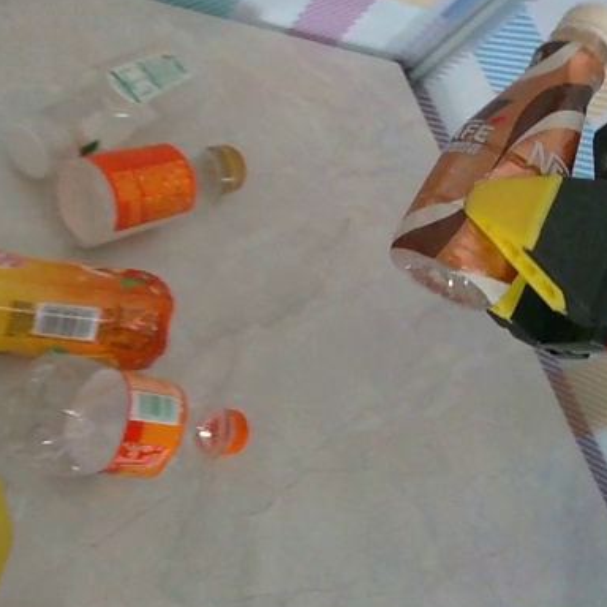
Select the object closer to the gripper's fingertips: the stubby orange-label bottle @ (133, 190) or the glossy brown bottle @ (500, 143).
The glossy brown bottle.

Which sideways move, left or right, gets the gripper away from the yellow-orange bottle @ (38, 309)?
Right.

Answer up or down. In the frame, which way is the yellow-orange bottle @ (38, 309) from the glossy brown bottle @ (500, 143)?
Down.

